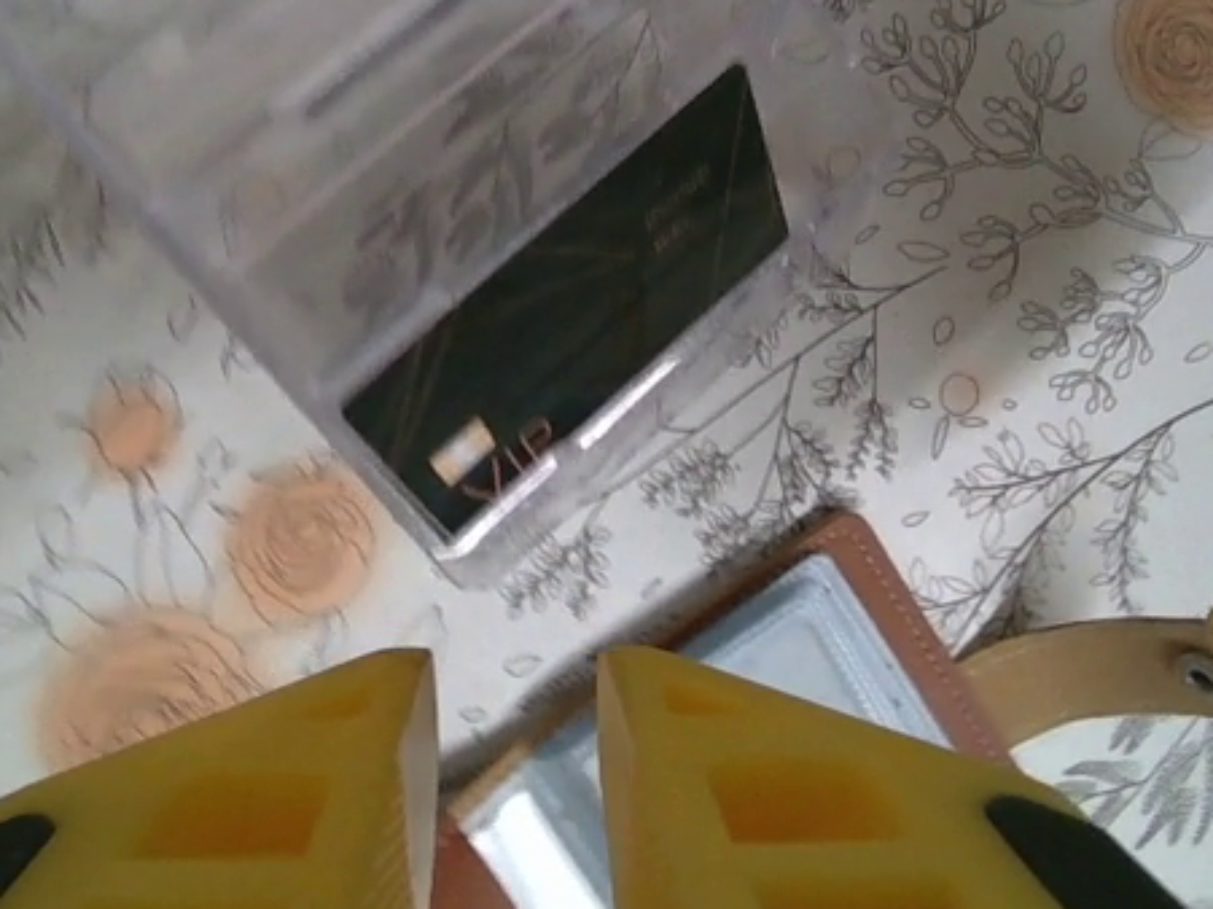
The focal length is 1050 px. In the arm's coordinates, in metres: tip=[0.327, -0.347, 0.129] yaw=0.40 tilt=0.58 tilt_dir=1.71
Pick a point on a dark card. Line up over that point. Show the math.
Dark card: pixel (636, 262)
Spot straight below the gripper: (422, 548)
Error right in the image ≈ 0.033 m
Error up in the image ≈ 0.051 m
Image right, in the arm's axes = (cos(yaw), sin(yaw)) = (cos(0.40), sin(0.40)) = (0.921, 0.389)
Image up, in the arm's axes = (-sin(yaw), cos(yaw)) = (-0.389, 0.921)
Move = error right · image right + error up · image up = 0.033 · (0.921, 0.389) + 0.051 · (-0.389, 0.921) = (0.011, 0.060) m
New position = tip + move = (0.327, -0.347) + (0.011, 0.060) = (0.338, -0.287) m
Length of the move = √(0.011² + 0.060²) = 0.061 m
Lined up to begin with (within 0.02 m)? 0.061 ≥ 0.02, so no
